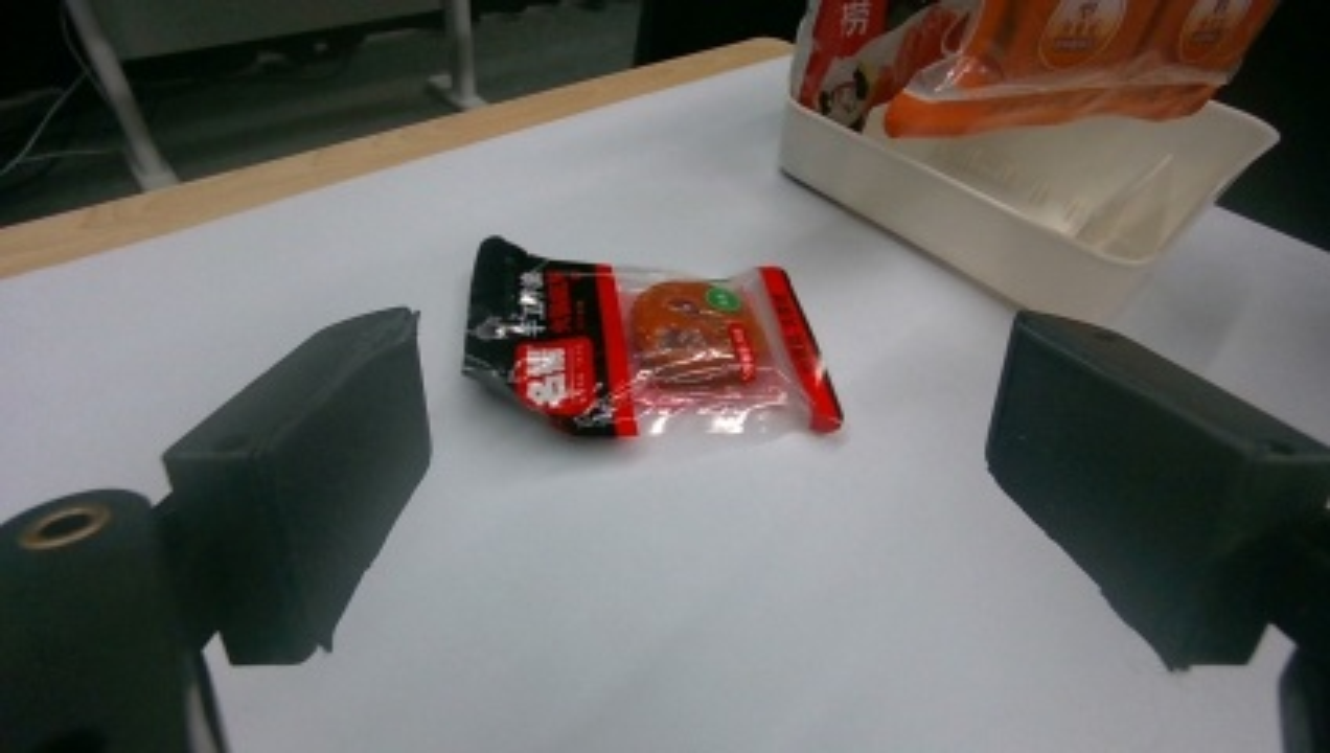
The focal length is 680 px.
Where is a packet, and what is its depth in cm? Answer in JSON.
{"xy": [628, 352], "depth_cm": 28.9}
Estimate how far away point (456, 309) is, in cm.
31.8
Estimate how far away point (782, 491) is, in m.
0.268
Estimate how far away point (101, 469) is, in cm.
23.7
